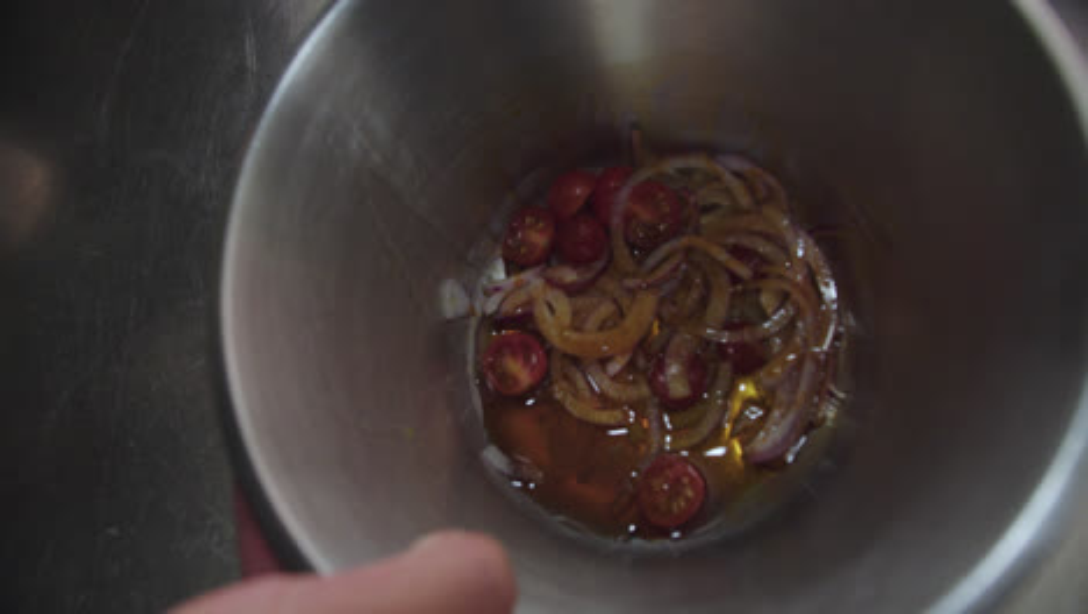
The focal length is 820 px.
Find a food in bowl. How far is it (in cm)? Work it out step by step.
Pixel: (656, 345)
Opposite edges: (563, 517), (754, 163)
Span in pixels = √((754 - 563)² + (517 - 163)²) = 402 px
Actual span ≈ 15.1 cm
Depth = focal length × actual span / span in pixels = 820 × 15.1 / 402 = 30.8 cm
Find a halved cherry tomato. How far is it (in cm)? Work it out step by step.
Pixel: (670, 491)
Opposite edges: (661, 526), (682, 457)
Span in pixels = √((682 - 661)² + (526 - 457)²) = 72 px
Actual span ≈ 2.5 cm
Depth = focal length × actual span / span in pixels = 820 × 2.5 / 72 = 28.5 cm
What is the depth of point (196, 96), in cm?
33.2
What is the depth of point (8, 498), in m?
0.301
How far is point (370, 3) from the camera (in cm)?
23.7
